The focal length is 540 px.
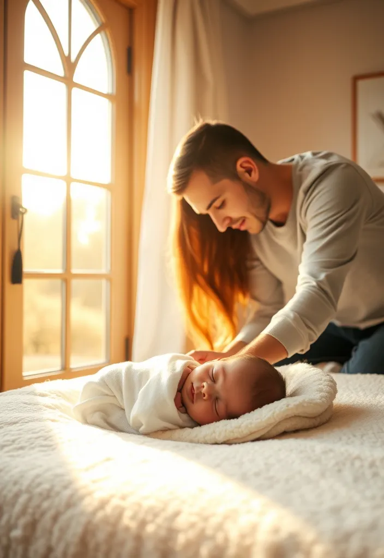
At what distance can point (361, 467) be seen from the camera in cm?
71

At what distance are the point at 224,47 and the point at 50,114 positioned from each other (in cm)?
140

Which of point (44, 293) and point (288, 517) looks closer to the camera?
point (288, 517)

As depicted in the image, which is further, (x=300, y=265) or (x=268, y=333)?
(x=300, y=265)

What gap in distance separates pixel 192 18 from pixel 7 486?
260cm

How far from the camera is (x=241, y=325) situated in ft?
9.99

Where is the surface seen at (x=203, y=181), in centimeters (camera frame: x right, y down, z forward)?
(3, -28, 156)

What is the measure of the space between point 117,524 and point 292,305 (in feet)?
2.63

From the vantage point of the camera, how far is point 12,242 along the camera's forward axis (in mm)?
2088

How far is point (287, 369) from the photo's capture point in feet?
4.39

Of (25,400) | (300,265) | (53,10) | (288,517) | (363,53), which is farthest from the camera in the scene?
(363,53)

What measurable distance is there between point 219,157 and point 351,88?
1940mm

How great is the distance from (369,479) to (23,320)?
1.71 m

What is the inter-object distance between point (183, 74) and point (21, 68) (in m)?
0.86

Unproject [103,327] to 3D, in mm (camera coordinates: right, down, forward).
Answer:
(-437, 240, 2668)

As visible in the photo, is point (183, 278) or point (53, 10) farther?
point (53, 10)

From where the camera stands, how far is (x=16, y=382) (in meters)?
2.12

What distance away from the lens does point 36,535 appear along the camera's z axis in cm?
65

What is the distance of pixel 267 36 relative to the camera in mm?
3432

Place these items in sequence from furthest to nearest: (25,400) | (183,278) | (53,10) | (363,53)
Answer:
(363,53), (53,10), (183,278), (25,400)

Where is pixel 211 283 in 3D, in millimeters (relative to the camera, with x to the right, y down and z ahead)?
(67, 16, 1873)

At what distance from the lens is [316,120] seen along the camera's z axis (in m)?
3.27

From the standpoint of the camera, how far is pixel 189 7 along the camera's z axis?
2.68 metres
